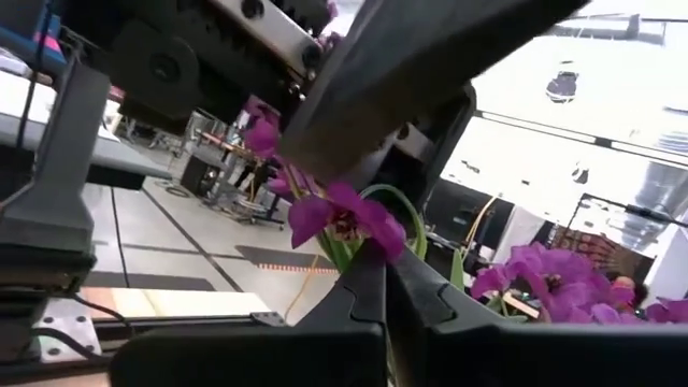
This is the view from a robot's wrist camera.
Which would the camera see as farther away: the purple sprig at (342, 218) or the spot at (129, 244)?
the spot at (129, 244)
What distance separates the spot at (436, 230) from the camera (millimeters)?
3126 mm
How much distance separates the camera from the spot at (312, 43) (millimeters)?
106 mm
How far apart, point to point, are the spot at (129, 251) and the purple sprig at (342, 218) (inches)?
114.8 in
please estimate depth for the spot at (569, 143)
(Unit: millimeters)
3438 mm
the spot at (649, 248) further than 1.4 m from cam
yes
